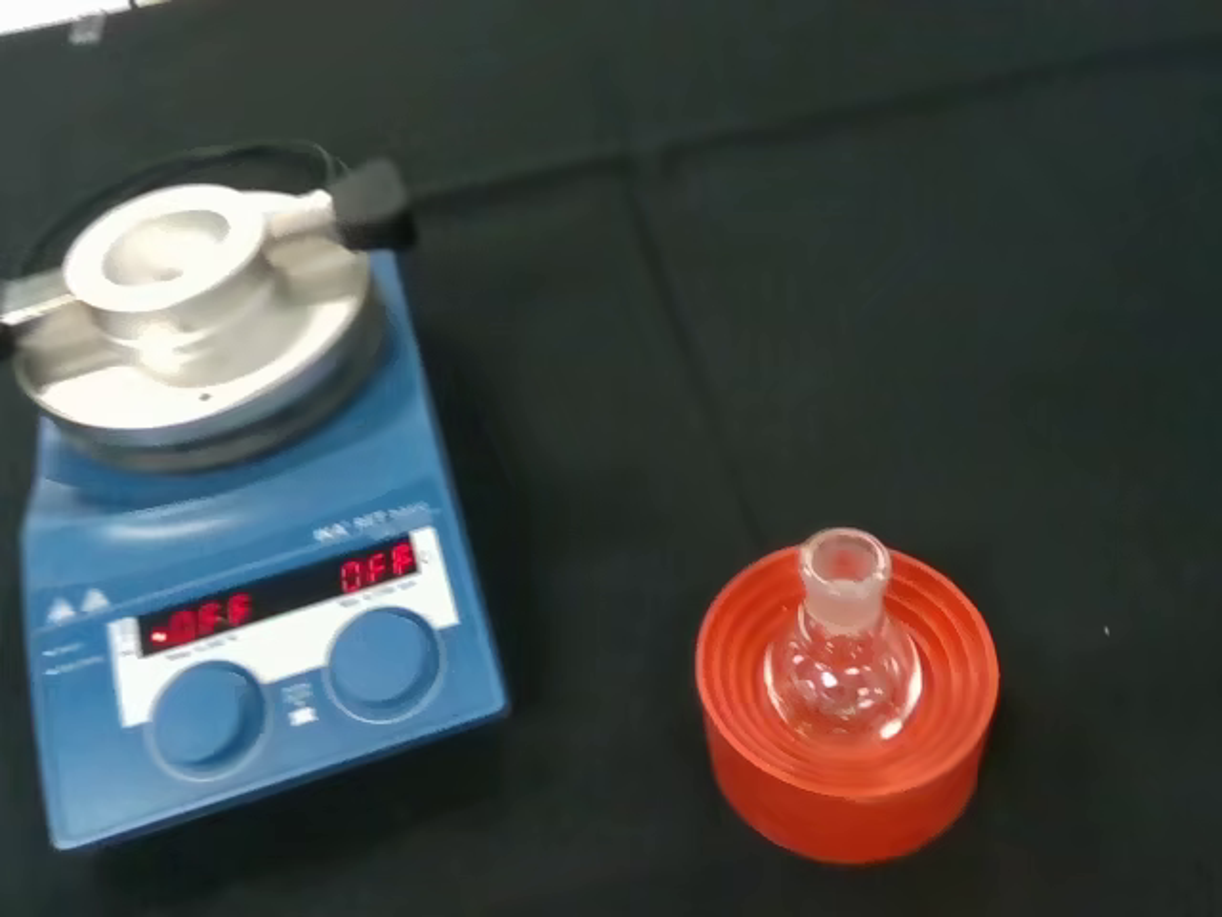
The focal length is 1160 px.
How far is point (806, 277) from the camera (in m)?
0.58
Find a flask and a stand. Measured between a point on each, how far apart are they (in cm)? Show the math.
Flask: pixel (842, 660), depth ≈ 36.1 cm
Stand: pixel (846, 746), depth ≈ 37.1 cm
Gap across the image ≈ 2.9 cm
Depth gap = 37.1 − 36.1 = 1.0 cm
Distance = √(gap across the image² + depth gap²) = √(2.9² + 1.0²) = 3.1 cm
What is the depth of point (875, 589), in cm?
33.7
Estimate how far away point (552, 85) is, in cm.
72.4
